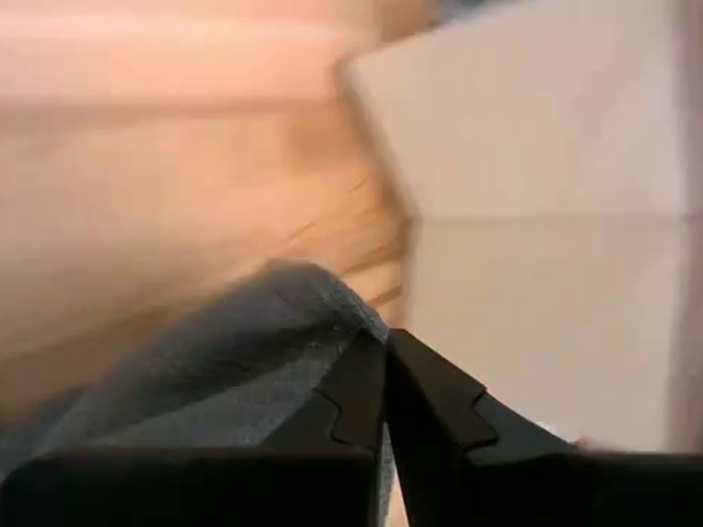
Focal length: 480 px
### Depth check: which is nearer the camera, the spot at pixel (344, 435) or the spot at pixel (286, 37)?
The spot at pixel (344, 435).

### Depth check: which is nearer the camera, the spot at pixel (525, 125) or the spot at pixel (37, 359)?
The spot at pixel (37, 359).

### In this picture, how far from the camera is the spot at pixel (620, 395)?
29.9 centimeters.

